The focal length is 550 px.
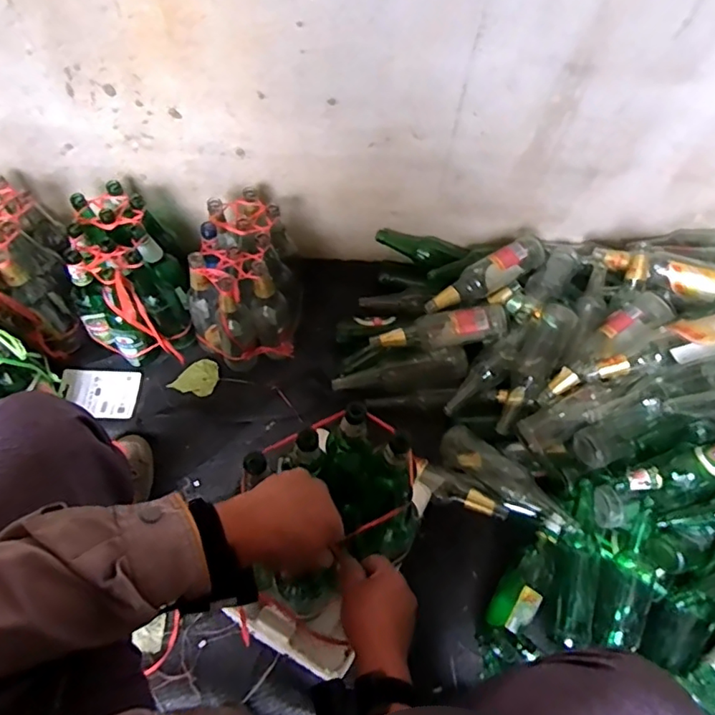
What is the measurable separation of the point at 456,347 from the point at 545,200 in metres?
0.347

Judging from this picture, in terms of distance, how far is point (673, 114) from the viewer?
37.74 inches

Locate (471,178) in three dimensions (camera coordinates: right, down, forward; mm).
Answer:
(221, -345, 1065)

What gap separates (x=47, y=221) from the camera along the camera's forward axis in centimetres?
108.6

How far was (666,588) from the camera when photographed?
939 millimetres

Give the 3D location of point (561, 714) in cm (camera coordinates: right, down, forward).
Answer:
(17.0, 29.8, 46.1)

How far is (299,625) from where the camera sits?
0.784 meters

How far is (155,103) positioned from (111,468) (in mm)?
698

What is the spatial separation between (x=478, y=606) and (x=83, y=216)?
98.3cm

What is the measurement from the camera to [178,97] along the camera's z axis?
0.943 m

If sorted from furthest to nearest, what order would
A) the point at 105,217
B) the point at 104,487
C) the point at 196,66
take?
1. the point at 105,217
2. the point at 196,66
3. the point at 104,487

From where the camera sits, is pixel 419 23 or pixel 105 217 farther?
pixel 105 217

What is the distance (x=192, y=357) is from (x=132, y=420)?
0.170m

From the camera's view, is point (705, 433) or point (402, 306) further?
point (402, 306)

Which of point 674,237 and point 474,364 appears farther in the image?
point 674,237

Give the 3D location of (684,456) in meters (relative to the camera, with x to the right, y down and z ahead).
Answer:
(0.539, 0.164, 0.909)

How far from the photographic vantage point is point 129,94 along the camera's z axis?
36.80 inches

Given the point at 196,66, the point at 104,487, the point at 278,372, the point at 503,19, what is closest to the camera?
the point at 104,487

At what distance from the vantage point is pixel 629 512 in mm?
936

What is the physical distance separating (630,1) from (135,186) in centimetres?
89.5

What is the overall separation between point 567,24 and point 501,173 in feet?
0.900

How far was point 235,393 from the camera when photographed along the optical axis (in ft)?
3.656

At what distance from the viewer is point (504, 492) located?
0.994 metres
